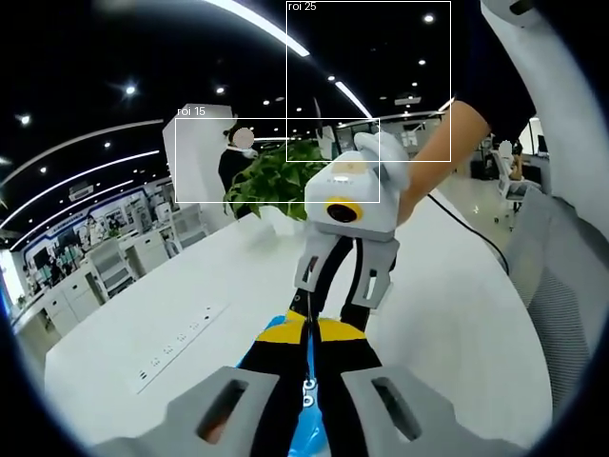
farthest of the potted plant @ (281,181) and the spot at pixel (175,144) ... the spot at pixel (175,144)
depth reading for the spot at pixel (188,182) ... 282.8 cm
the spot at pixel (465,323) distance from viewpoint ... 19.5 cm
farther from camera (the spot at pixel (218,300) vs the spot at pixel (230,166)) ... the spot at pixel (230,166)
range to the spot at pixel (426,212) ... 61.8 cm
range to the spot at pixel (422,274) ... 33.6 cm
